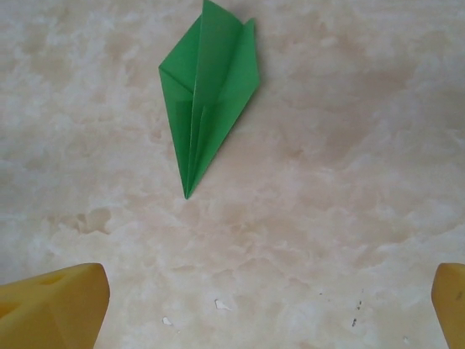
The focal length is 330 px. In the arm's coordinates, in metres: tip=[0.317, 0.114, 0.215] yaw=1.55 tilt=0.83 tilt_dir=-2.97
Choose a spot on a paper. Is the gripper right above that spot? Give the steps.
Paper: pixel (210, 76)
Spot straight below the gripper: (320, 280)
Gap right in the picture: about -0.097 m
Gap up in the picture: about 0.195 m
Picture right, in the arm's axes = (cos(yaw), sin(yaw)) = (cos(1.55), sin(1.55)) = (0.021, 1.000)
Picture up, in the arm's axes = (-sin(yaw), cos(yaw)) = (-1.000, 0.021)
Move = gap right * picture right + gap up * picture up = -0.097 * (0.021, 1.000) + 0.195 * (-1.000, 0.021) = (-0.197, -0.093) m
New position = tip + move = (0.317, 0.114) + (-0.197, -0.093) = (0.120, 0.021) m
Distance to move = sqrt((-0.197)^2 + (-0.093)^2) = 0.218 m
Lined up (within 0.02 m)? 0.218 >= 0.02, so no
